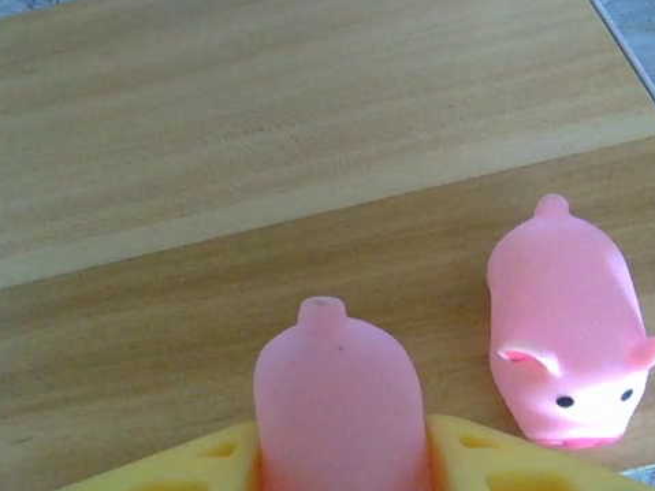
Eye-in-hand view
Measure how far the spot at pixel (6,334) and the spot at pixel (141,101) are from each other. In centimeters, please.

8.2 cm

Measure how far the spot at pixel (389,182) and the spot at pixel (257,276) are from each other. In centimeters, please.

4.5 cm

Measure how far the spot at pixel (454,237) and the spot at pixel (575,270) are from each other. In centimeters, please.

3.9 cm

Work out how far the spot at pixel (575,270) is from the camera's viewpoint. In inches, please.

4.1 in

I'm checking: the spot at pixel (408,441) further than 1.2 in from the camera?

yes

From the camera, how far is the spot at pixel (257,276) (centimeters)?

14.3 cm

